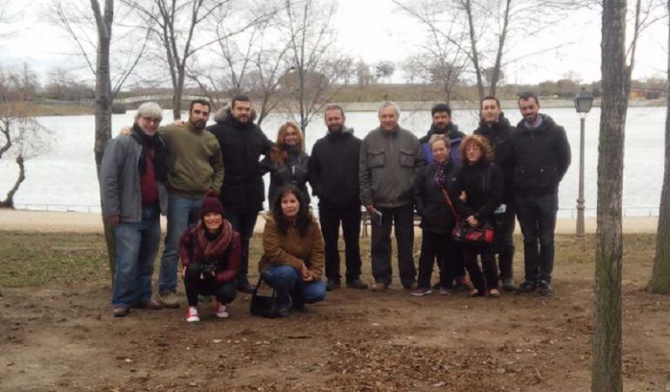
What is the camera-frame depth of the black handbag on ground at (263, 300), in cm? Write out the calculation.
Edge pixels: (260, 275), (260, 317)
Physical size parallel to the image plane ~ 35.9 cm
Size in the image = 317 - 275 = 42 px
Focal length ~ 750 px
Distance = focal length * physical size / size in the image = 750 * 35.9 / 42 = 641.1 cm
